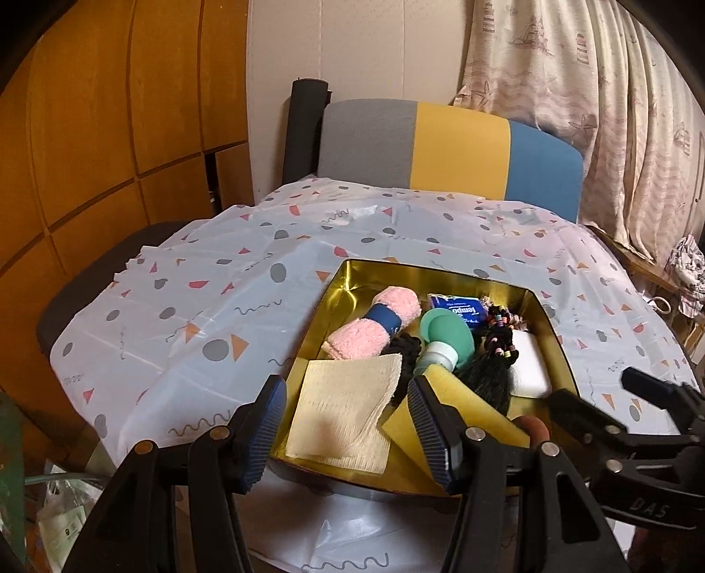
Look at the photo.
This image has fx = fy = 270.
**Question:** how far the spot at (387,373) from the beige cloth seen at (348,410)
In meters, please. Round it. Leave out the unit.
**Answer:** 0.05

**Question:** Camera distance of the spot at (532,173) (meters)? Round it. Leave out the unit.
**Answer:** 0.78

